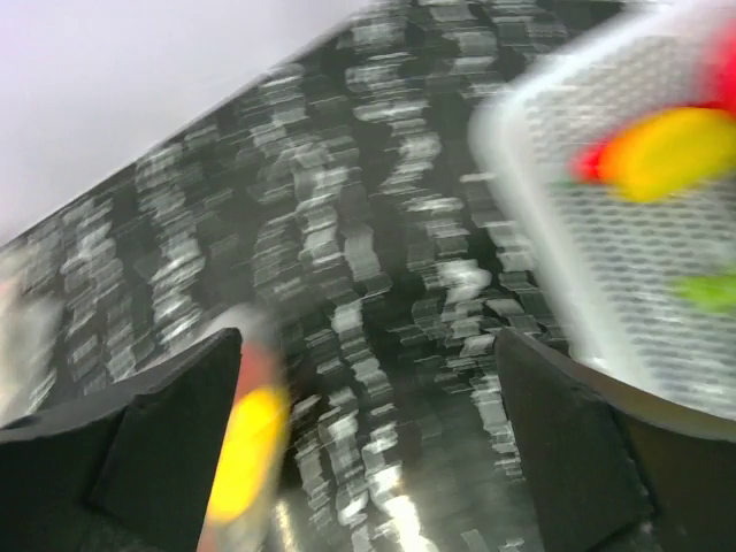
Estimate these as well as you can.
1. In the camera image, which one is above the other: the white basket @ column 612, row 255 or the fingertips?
The white basket @ column 612, row 255
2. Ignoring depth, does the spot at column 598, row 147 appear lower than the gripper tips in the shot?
No
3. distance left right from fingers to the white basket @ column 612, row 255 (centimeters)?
Right: 20.6 centimeters
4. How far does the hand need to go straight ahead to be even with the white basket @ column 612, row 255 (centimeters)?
17.8 centimeters
